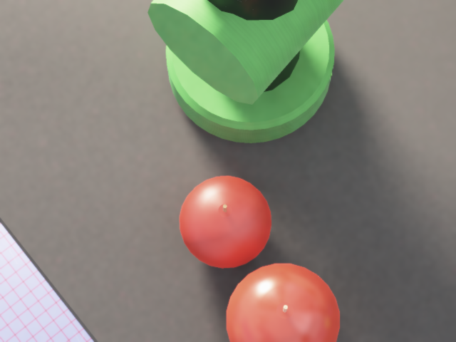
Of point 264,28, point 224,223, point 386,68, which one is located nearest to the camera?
point 264,28

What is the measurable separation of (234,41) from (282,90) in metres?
0.118

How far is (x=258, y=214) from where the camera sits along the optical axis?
743mm

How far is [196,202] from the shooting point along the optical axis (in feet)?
2.440

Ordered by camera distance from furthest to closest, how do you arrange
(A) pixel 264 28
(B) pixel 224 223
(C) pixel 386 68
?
(C) pixel 386 68 → (B) pixel 224 223 → (A) pixel 264 28

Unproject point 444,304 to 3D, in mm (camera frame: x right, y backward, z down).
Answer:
(145, -773, 90)

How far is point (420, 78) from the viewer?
823mm

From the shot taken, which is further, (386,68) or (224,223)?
(386,68)

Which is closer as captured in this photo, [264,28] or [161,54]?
[264,28]

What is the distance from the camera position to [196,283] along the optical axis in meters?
0.779

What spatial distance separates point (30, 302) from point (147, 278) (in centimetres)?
96.6

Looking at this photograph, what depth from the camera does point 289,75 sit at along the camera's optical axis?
78.4 centimetres

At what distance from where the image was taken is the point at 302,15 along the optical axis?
69.4 cm

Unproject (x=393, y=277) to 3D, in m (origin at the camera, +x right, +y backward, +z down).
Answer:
(0.112, -0.779, 0.072)

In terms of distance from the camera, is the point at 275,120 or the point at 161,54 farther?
the point at 161,54

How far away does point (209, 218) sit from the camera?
0.736m

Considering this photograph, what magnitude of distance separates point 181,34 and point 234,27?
49mm

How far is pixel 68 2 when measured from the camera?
33.21 inches

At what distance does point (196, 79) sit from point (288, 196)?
4.05 inches

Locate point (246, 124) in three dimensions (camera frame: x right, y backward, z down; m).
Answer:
(0.012, -0.778, -0.032)

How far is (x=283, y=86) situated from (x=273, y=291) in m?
0.151

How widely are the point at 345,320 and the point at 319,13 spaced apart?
0.208 meters

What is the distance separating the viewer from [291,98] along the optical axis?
0.782 m
